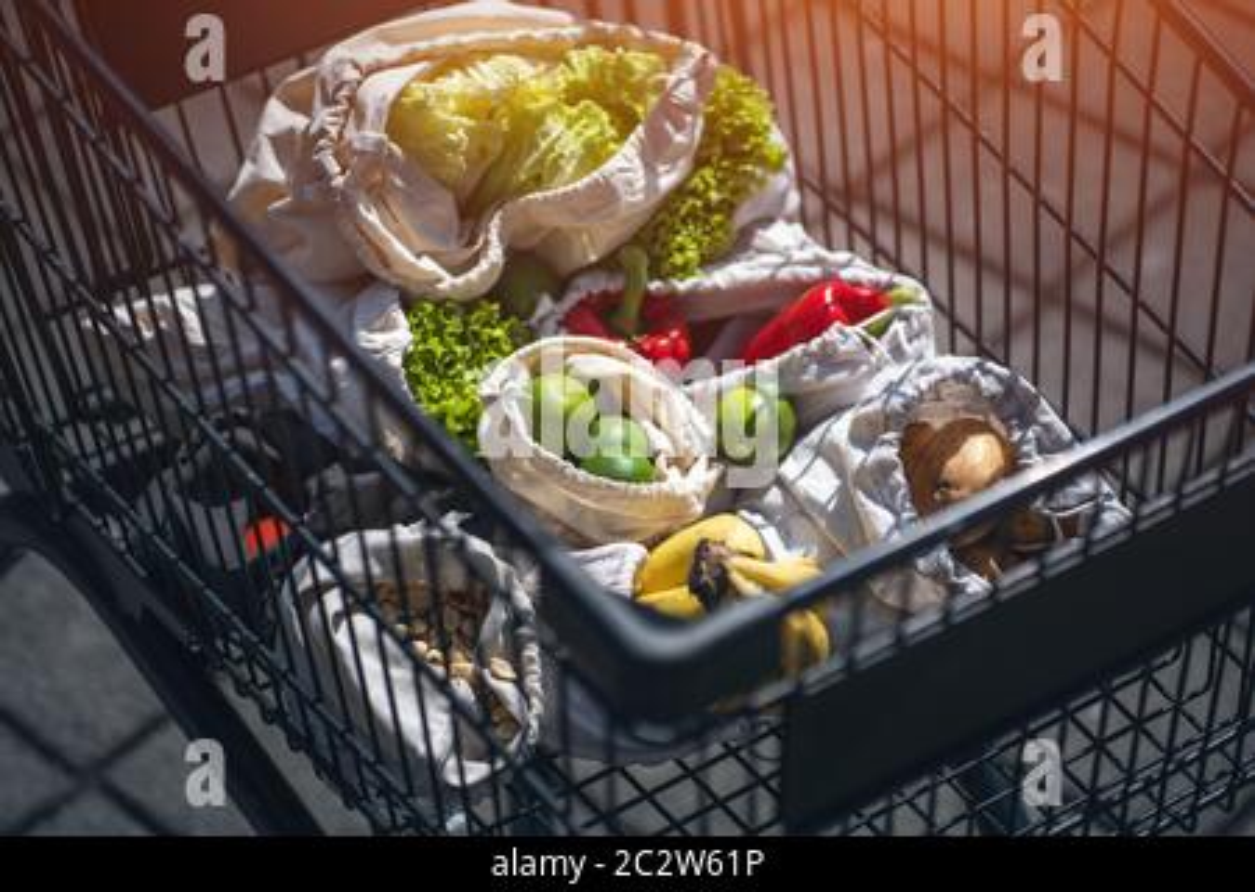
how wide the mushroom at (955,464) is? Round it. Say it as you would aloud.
seven centimetres
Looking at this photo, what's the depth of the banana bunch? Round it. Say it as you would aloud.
two hundred seventeen centimetres
